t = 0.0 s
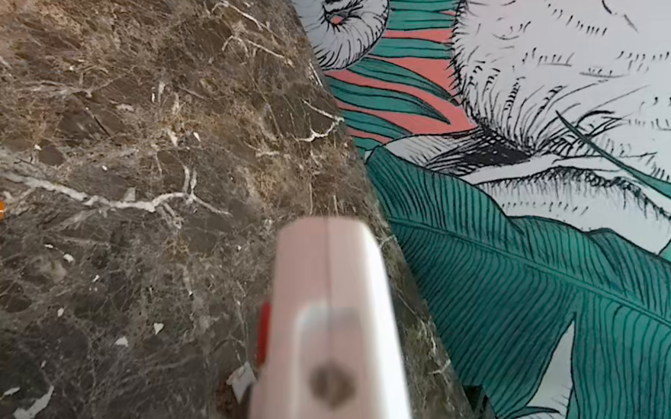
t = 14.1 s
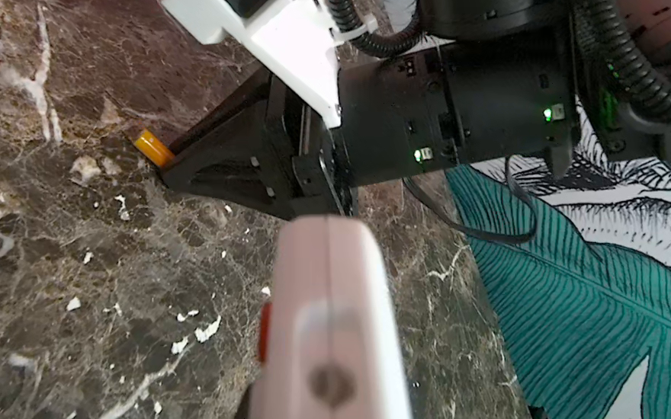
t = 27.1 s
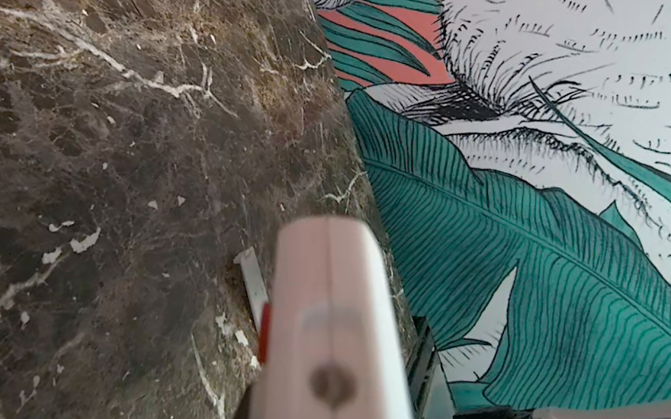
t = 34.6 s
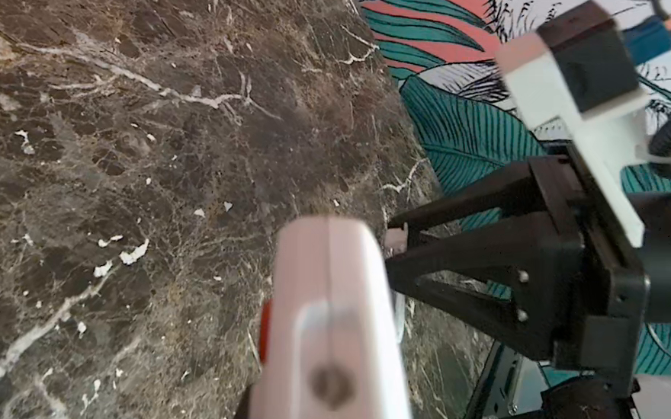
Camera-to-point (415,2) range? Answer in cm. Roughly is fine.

80 centimetres

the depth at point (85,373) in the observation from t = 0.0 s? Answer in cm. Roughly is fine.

28 centimetres

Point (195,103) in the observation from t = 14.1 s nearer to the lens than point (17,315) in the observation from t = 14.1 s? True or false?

False

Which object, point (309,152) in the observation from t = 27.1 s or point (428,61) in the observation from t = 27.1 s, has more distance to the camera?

Point (428,61) in the observation from t = 27.1 s

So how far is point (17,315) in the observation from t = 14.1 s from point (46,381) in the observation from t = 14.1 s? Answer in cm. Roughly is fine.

3 centimetres

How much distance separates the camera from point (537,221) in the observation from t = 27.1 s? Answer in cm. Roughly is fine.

79 centimetres

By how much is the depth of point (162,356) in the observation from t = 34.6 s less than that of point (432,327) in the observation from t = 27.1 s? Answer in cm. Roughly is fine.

59 centimetres

